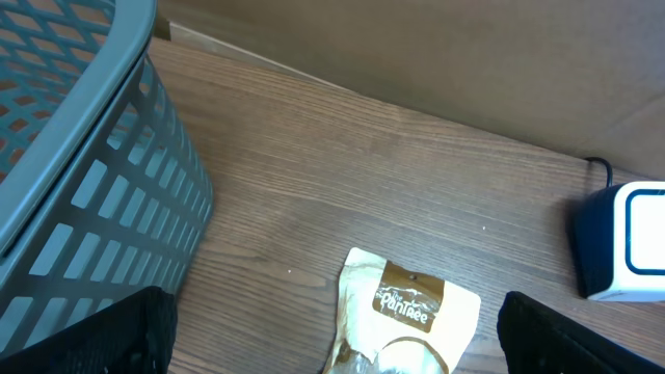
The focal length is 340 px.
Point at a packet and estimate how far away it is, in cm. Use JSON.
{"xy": [407, 313], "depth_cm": 35.9}
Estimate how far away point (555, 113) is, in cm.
39.8
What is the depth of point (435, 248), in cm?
40.4
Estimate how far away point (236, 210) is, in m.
0.417
